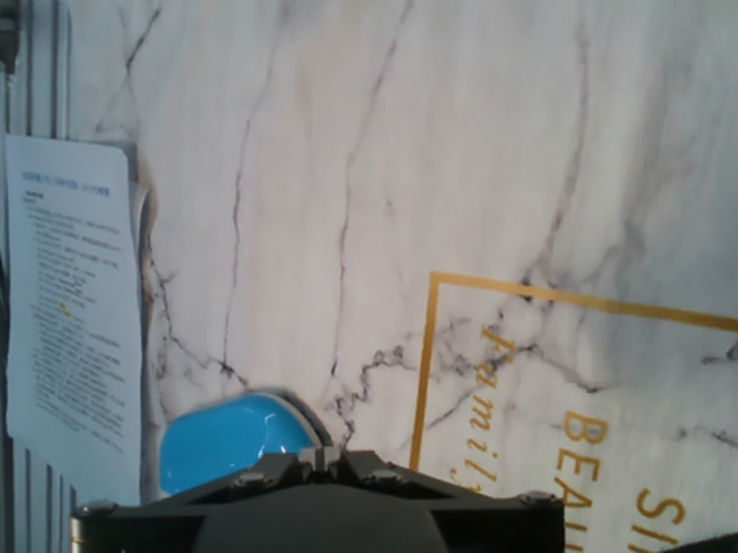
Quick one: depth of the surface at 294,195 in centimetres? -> 40.5cm
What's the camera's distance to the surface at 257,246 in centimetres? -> 43.1cm
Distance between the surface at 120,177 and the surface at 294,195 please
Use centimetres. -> 16.7cm
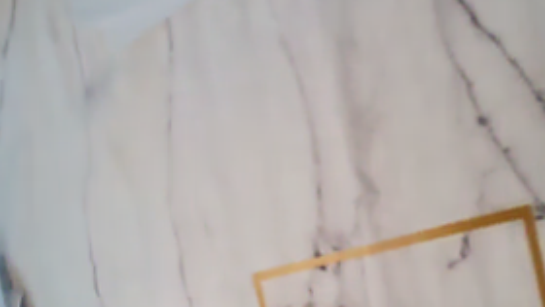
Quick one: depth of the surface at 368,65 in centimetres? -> 41.7cm
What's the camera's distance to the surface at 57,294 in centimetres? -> 61.7cm
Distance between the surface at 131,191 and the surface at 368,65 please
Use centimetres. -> 20.0cm
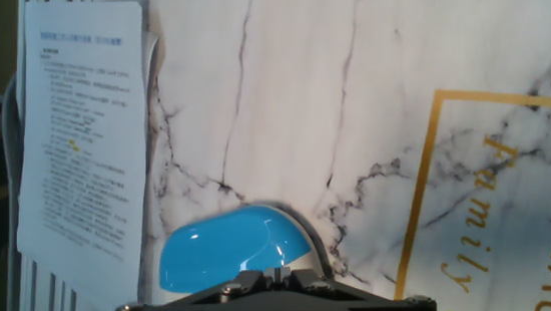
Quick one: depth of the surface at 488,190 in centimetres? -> 25.5cm
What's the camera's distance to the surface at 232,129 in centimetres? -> 35.5cm
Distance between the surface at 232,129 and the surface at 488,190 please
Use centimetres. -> 18.8cm
